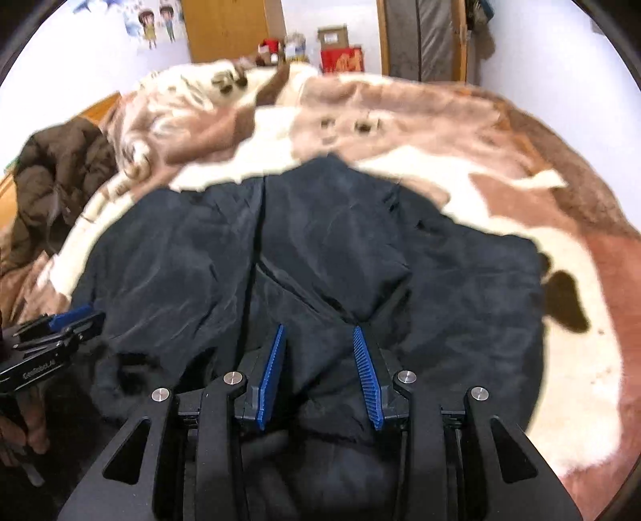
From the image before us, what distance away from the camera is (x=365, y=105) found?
51.3 centimetres

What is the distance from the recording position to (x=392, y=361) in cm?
8.4

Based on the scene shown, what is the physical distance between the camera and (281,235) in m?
0.16

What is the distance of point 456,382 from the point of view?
101 millimetres

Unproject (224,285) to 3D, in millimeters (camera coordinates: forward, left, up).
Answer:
(141, 57, -10)

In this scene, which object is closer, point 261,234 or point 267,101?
point 261,234

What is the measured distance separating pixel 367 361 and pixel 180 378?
3.58 inches

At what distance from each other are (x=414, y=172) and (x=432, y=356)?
0.28 metres

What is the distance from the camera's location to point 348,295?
131 mm

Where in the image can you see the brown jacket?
(60, 180)

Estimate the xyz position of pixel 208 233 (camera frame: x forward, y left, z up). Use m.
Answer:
(0.171, 0.084, 0.027)

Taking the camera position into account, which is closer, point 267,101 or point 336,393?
point 336,393

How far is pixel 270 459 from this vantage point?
0.09m

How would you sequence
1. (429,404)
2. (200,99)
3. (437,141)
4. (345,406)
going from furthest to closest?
1. (200,99)
2. (437,141)
3. (345,406)
4. (429,404)

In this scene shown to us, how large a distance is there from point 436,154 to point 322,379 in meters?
0.39

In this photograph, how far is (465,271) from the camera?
0.14 metres

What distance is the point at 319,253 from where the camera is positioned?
0.492 feet

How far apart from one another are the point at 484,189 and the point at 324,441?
33.6 centimetres

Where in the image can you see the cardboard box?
(333, 38)
